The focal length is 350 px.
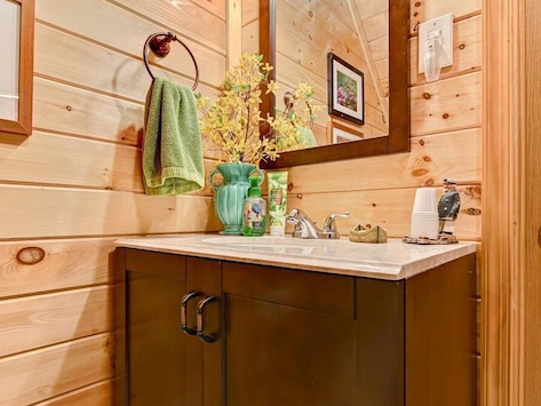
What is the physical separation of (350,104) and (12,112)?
96 cm

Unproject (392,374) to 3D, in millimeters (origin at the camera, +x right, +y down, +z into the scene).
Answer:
(178, 249, 502)

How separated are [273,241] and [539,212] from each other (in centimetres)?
67

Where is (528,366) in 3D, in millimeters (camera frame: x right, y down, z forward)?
(613, 388, 815)

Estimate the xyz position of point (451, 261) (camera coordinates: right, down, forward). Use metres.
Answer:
(0.38, 0.12, 0.73)

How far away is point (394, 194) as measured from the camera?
103 cm

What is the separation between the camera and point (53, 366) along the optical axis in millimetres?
965

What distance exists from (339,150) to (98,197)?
0.77m

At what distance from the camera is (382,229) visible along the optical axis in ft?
3.09

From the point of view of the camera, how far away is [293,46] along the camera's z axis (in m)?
1.37

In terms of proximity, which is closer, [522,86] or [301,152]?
[522,86]

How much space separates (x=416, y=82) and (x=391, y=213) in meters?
0.38

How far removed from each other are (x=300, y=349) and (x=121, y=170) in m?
0.82

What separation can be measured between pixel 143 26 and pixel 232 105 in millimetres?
383

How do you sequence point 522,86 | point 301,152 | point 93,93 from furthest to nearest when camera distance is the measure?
point 301,152 > point 93,93 > point 522,86

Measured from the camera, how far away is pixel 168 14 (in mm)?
1271

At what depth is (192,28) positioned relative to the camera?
4.41 ft

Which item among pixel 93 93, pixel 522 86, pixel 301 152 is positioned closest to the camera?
pixel 522 86

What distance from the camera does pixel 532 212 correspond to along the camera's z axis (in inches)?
32.7

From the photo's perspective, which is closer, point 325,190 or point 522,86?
point 522,86

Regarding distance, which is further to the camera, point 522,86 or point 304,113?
point 304,113

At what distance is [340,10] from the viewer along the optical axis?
3.99 ft

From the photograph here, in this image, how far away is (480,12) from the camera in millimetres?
902
